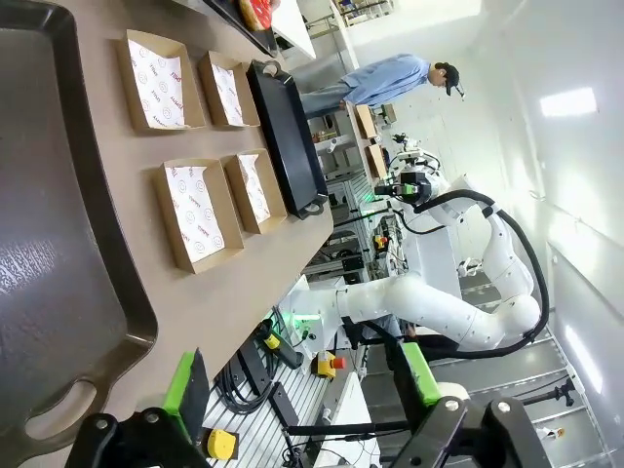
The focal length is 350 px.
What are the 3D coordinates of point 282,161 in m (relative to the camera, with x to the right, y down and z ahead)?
(-0.064, -0.169, 0.760)

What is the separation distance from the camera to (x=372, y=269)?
265.8cm

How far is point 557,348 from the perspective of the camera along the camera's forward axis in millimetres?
3361

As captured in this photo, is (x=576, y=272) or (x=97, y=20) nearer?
(x=97, y=20)

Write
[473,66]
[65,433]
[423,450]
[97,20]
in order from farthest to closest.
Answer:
[473,66]
[97,20]
[65,433]
[423,450]

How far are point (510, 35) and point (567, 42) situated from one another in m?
1.050

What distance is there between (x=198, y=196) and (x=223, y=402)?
42.6 centimetres

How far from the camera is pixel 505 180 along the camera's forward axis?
4.149 metres

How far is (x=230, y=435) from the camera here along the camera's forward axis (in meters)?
0.596

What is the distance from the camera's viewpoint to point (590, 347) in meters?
2.714

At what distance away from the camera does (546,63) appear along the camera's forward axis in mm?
2386

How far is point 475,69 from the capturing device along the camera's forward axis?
12.239ft

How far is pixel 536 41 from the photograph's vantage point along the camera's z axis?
2.372m

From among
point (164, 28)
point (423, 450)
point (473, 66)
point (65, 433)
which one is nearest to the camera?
point (423, 450)

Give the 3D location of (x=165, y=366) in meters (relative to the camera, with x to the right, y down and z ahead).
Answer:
(-0.168, 0.146, 0.364)

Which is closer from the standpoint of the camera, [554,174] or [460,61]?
[554,174]

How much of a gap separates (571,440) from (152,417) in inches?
144.66

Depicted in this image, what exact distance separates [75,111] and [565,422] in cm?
385.0

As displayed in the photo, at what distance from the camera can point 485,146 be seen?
4.079 m

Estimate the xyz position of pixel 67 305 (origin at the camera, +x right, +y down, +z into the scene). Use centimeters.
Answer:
(-22.2, 6.1, 26.4)

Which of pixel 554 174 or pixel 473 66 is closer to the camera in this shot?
pixel 554 174

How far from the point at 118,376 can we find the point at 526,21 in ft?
12.093

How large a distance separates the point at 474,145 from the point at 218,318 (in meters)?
4.472
